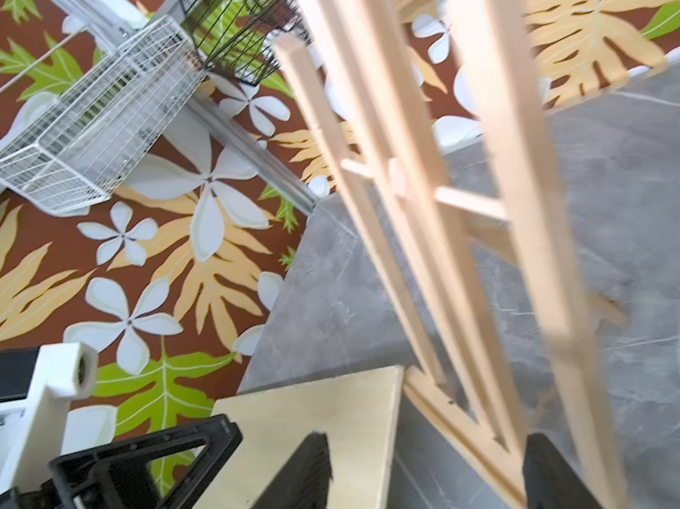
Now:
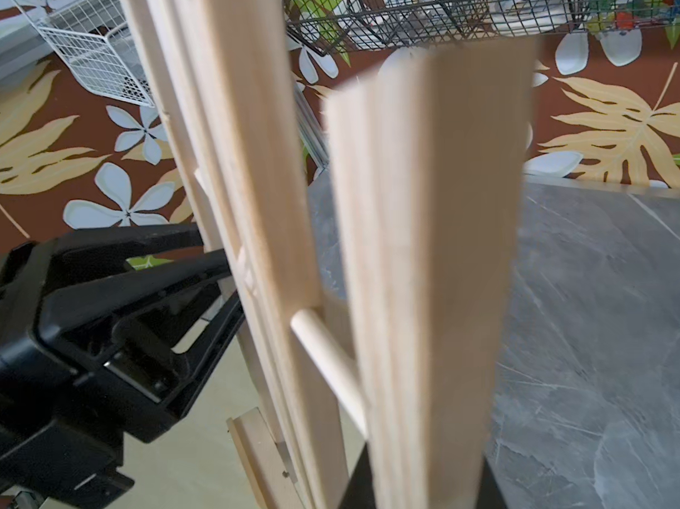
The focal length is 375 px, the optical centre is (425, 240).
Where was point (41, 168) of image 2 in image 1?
[28, 304]
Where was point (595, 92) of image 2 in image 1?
[534, 4]
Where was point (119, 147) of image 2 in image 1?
[101, 259]
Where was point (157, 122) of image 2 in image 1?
[134, 223]
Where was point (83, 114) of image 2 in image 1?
[56, 239]
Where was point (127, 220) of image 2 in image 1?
[131, 328]
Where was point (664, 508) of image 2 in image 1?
out of view
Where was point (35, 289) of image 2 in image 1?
moved
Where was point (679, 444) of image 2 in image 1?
out of view
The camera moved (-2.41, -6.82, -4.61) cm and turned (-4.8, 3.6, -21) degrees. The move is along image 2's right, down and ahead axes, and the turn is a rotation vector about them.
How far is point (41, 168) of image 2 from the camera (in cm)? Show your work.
Match in image 1: (28, 304)
Lens distortion: small
Without the rotation = (28, 304) rotated by (4.8, -3.6, 21) degrees = (-18, 114)
Shift in x = -18 - 41 = -59 px
Pixels from centre = -18 - 425 = -443 px
Depth = (focal length * move right - pixels from centre * move ahead) / shift = (375 * (-2.41) - (-443) * (-4.61)) / (-59) = (-903.75 - 2042.23) / (-59) = -2945.98 / (-59) = 49.9 cm
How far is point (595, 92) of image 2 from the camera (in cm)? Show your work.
Match in image 1: (534, 4)
Lens distortion: small, but non-square pixels can throw off triangulation
Depth: about 51.8 cm
